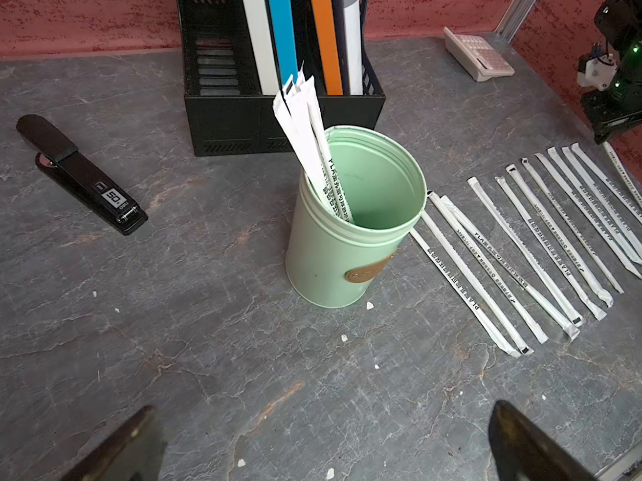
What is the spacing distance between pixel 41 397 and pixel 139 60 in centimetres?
44.4

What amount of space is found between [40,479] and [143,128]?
367mm

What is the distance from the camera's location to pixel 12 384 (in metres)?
0.291

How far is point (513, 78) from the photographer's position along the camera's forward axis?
2.268 feet

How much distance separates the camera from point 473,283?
1.397ft

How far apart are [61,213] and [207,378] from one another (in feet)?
0.791

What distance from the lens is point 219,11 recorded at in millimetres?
533

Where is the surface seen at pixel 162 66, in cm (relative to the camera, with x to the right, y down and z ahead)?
(-24.7, -25.5, 51.0)

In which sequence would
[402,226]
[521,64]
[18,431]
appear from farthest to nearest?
[521,64]
[18,431]
[402,226]

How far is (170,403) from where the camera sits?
1.003 ft

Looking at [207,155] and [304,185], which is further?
[207,155]

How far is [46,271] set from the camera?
0.340 meters

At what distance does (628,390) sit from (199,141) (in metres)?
0.601

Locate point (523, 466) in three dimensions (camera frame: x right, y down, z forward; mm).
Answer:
(49, 50, 79)

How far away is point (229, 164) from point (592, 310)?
20.63 inches

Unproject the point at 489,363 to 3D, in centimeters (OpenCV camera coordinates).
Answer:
(19.5, 13.2, 38.1)

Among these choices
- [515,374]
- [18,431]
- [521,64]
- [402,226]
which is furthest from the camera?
[521,64]

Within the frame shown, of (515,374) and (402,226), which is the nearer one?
(402,226)

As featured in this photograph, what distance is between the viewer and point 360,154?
1.018 ft

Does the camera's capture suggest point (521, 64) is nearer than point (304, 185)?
No

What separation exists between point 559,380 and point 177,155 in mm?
540

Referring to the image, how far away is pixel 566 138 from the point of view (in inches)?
24.45

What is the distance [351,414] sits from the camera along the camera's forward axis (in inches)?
12.98
